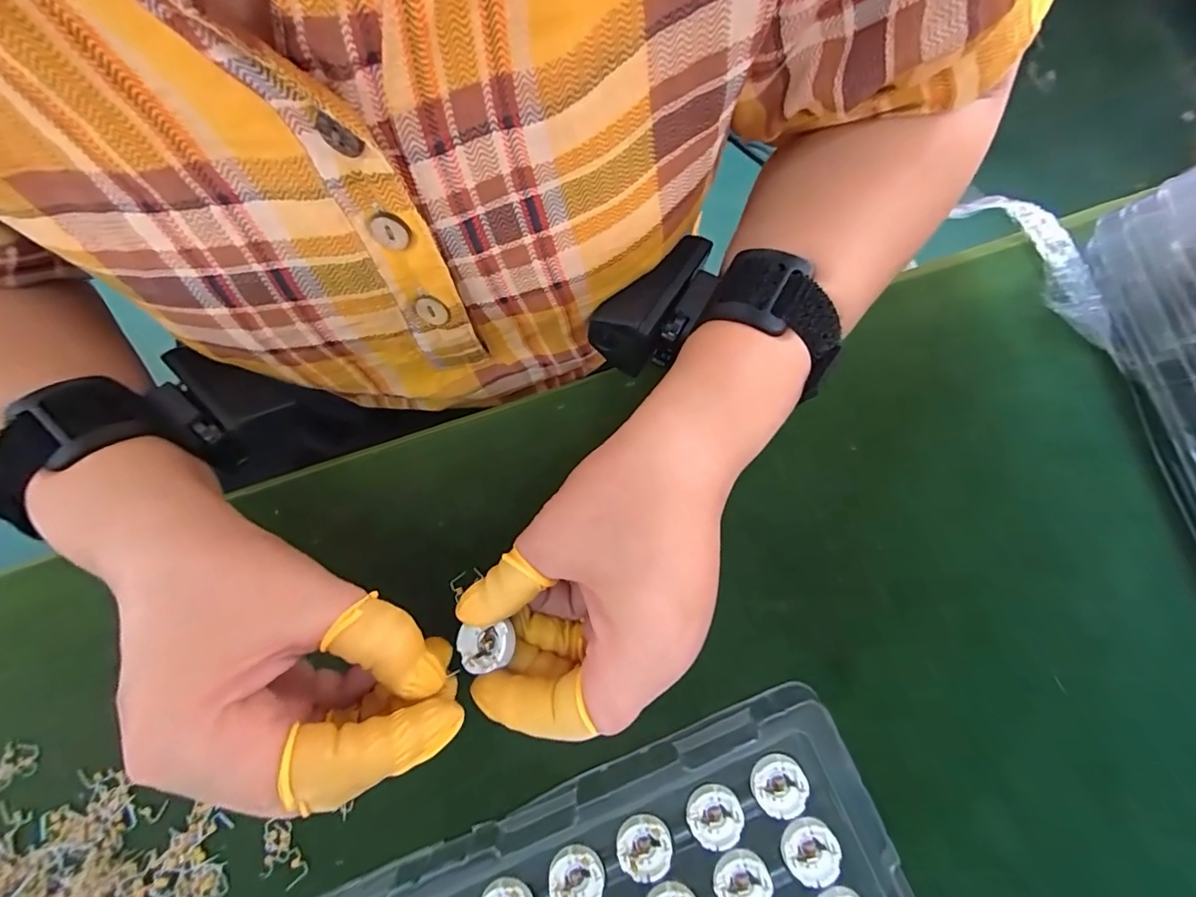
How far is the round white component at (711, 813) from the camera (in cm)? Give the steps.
Edges: (715, 783), (715, 851)
Real span ≈ 2.9 cm
Span in the image = 851 - 783 = 68 px
Focal length ≈ 510 px
Distance from the camera = focal length * real span / span in the image = 510 * 2.9 / 68 = 21.8 cm
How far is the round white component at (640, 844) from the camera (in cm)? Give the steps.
Edges: (644, 813), (644, 884)
Real span ≈ 3.0 cm
Span in the image = 884 - 813 = 71 px
Distance from the camera = focal length * real span / span in the image = 510 * 3.0 / 71 = 21.5 cm
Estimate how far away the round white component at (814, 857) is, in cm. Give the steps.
Edges: (811, 816), (811, 887)
Real span ≈ 3.0 cm
Span in the image = 887 - 816 = 71 px
Distance from the camera = focal length * real span / span in the image = 510 * 3.0 / 71 = 21.5 cm
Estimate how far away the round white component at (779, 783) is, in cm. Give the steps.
Edges: (778, 753), (778, 819)
Real span ≈ 2.8 cm
Span in the image = 819 - 753 = 66 px
Distance from the camera = focal length * real span / span in the image = 510 * 2.8 / 66 = 21.6 cm
